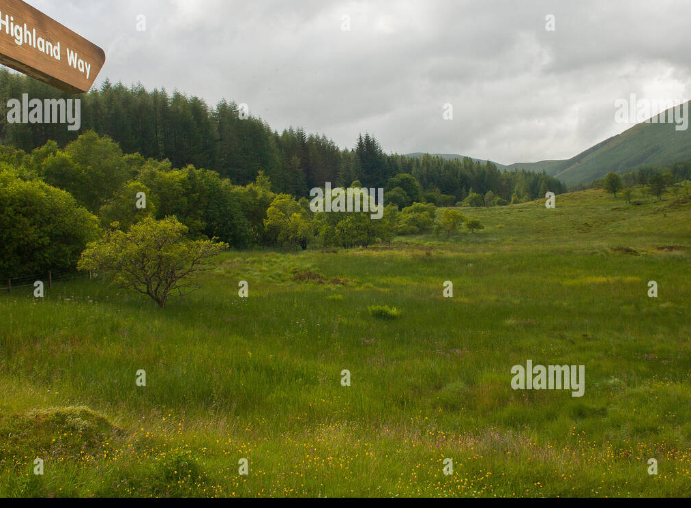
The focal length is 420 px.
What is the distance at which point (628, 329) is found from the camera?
1938 centimetres

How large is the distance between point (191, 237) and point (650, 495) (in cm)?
5245

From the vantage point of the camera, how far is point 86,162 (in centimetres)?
4408

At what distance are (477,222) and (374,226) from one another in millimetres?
23401

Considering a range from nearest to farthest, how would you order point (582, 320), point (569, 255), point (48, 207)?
point (582, 320)
point (48, 207)
point (569, 255)

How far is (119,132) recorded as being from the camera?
7793cm

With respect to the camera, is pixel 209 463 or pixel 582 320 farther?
pixel 582 320

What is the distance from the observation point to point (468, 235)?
2798 inches

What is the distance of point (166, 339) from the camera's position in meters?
14.4

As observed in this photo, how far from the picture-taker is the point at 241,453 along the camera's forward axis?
5.87 m

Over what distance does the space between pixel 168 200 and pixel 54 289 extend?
34.6 metres

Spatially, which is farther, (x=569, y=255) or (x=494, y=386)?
(x=569, y=255)

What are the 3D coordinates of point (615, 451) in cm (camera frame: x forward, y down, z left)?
(814, 369, -507)

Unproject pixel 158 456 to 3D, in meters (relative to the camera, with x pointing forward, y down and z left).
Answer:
(5.23, 2.42, 2.25)

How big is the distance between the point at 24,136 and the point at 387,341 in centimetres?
7450

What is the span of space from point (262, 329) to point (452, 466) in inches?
496

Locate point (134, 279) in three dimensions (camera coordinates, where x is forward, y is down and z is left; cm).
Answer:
(2030, 119, 1008)

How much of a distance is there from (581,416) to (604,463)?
4.20 metres

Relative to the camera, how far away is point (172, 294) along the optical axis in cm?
2382

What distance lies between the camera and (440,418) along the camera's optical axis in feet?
33.7

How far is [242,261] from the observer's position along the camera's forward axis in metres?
42.5
